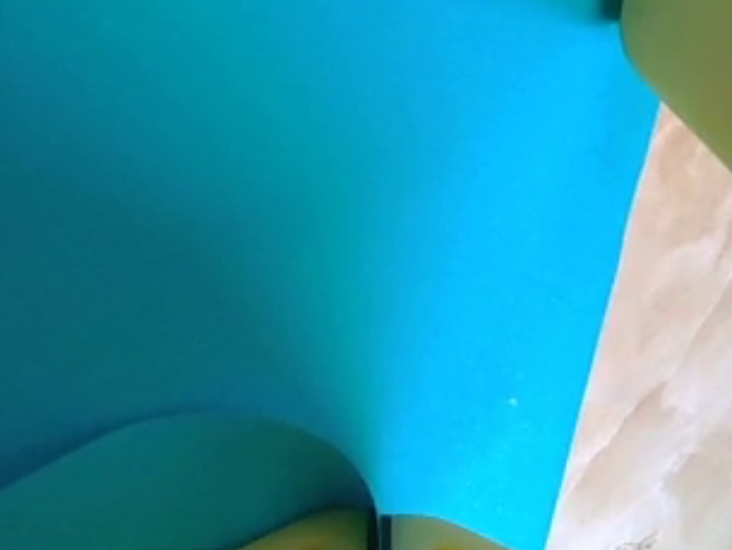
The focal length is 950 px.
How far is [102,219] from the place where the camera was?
0.211 ft

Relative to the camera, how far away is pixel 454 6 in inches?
3.05

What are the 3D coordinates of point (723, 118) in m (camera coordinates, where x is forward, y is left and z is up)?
(0.081, -0.031, 0.014)

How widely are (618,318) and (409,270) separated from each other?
40 mm

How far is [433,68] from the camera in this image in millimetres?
79

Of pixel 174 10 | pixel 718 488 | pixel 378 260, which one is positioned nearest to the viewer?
pixel 174 10

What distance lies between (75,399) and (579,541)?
0.086 metres

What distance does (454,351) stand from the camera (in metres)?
0.096

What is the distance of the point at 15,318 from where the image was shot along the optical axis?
0.207 feet

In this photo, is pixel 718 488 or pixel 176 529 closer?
pixel 176 529

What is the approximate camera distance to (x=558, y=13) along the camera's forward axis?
0.282 feet

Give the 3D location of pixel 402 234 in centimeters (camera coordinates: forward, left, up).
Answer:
(8.5, -0.3, 0.4)

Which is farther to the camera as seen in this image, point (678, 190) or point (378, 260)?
point (678, 190)

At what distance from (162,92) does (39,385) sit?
2.2cm

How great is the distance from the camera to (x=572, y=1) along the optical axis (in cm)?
8.7

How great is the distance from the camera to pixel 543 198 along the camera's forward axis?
9.6cm
